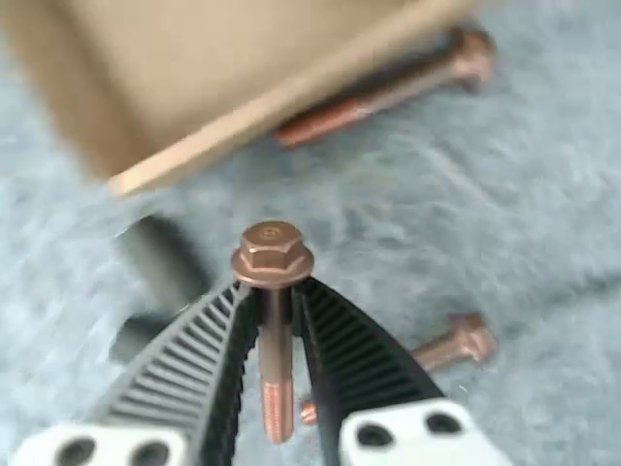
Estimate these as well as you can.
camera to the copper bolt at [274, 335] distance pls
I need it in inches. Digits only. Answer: 4.9
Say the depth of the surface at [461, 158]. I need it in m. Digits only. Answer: 0.159
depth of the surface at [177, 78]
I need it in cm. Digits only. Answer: 16.7
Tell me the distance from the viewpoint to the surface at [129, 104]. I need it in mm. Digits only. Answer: 168
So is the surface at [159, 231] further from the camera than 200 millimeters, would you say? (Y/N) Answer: N
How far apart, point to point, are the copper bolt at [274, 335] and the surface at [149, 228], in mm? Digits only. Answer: 65
